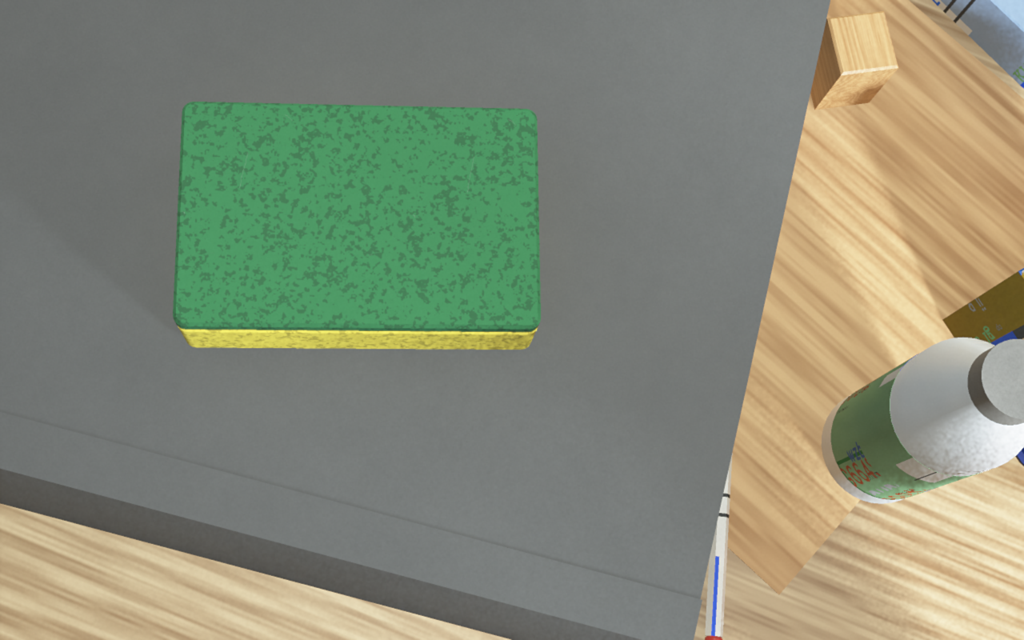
Would the block at (853,61) be farther from the viewpoint than the sponge at (357,226)? (Y/N) -> Y.
How far back from the lens is the bottle at (929,421)? Round it. Say it as you would aloud. -> Fifty-five centimetres.
If I'm looking through this camera, how far away is the point at (861,73)? Round it. Say it as you would aloud. -> Sixty-seven centimetres.
Give me the range from the camera to the point at (862,391). Round it. Say it as you would aloud. -> Sixty-three centimetres.
Are the camera and the point at (997,329) separated by more than 200 centimetres? (Y/N) -> N.
What depth would a depth sensor at the camera report for the point at (260,23)? Round it. Say it as you would aloud. -> Forty-seven centimetres.
